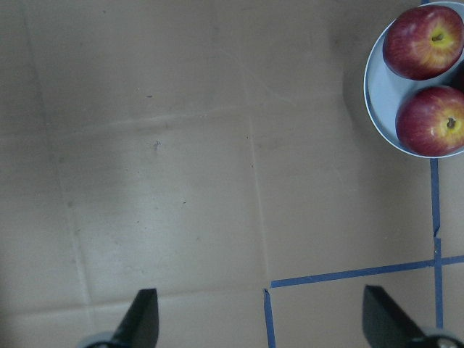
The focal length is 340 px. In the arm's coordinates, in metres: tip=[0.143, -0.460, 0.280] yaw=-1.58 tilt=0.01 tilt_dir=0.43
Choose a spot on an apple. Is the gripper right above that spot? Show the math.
Apple: at (431, 115)
Going straight down, the gripper lands at: (244, 199)
Error right in the picture: about 0.202 m
Error up in the picture: about 0.101 m
Picture right, in the arm's axes = (cos(yaw), sin(yaw)) = (cos(-1.58), sin(-1.58)) = (-0.009, -1.000)
Picture up, in the arm's axes = (-sin(yaw), cos(yaw)) = (1.000, -0.009)
Move = error right * picture right + error up * picture up = 0.202 * (-0.009, -1.000) + 0.101 * (1.000, -0.009) = (0.099, -0.203) m
Goal = tip + move = (0.143, -0.460) + (0.099, -0.203) = (0.242, -0.663) m
Length of the move = sqrt(0.099^2 + (-0.203)^2) = 0.226 m
Lined up (within 0.02 m)? 0.226 >= 0.02, so no
